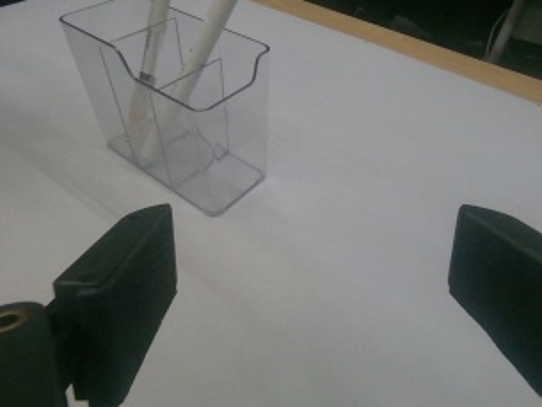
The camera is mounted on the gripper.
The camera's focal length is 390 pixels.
Q: pixel (491, 36) vs pixel (345, 123), which is further away
A: pixel (491, 36)
Q: From the camera's point of view, which is nearer: pixel (239, 327) or pixel (50, 157)?
A: pixel (239, 327)
Q: Going by depth from the camera, is pixel (207, 331) the nearer one relative to pixel (109, 157)? Answer yes or no.
A: yes
Q: What depth would a depth sensor at the camera report for pixel (507, 155)?
A: 0.325 m
Q: distance pixel (491, 36) and pixel (239, 327)
A: 1.923 m
Q: Distance from pixel (507, 155) to pixel (345, 123)?
A: 0.138 m
